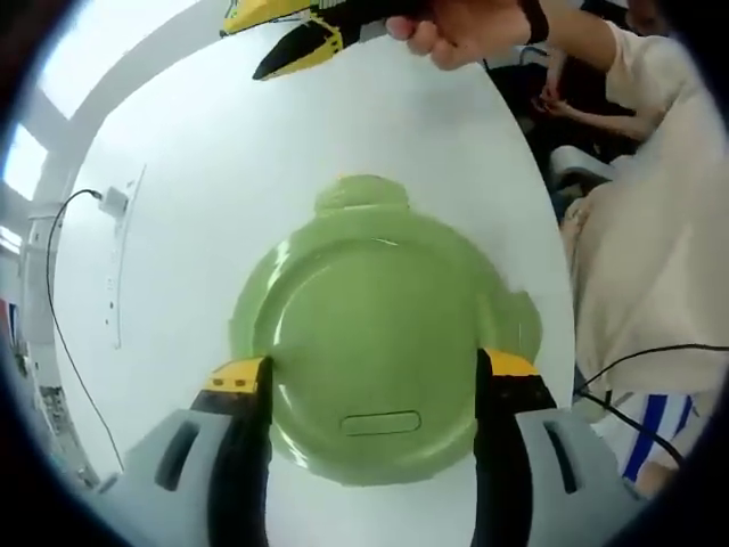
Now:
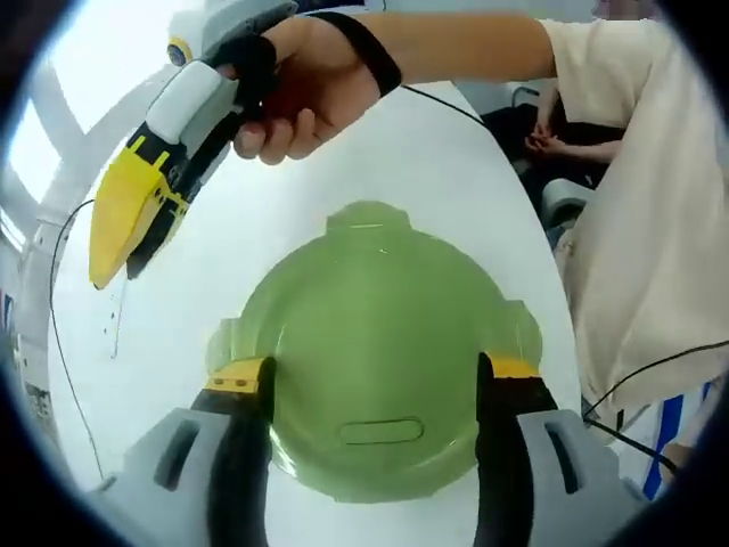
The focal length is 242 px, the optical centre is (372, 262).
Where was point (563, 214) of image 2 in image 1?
[570, 180]
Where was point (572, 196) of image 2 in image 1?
[581, 166]
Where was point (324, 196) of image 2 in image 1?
[316, 167]
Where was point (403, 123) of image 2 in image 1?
[403, 82]
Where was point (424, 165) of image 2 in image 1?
[426, 130]
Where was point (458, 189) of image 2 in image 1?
[463, 158]
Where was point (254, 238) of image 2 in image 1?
[244, 219]
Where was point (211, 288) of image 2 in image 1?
[205, 276]
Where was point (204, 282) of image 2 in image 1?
[198, 269]
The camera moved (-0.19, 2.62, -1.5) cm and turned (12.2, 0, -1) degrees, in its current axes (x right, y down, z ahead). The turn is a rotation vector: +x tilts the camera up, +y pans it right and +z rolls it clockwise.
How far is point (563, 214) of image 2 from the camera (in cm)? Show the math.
Match in image 1: (570, 180)
Lens distortion: too large to triangulate
Depth by eye ≈ 40.9 cm
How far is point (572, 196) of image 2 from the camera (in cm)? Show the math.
Match in image 1: (581, 166)
Lens distortion: too large to triangulate
Depth by eye ≈ 36.8 cm
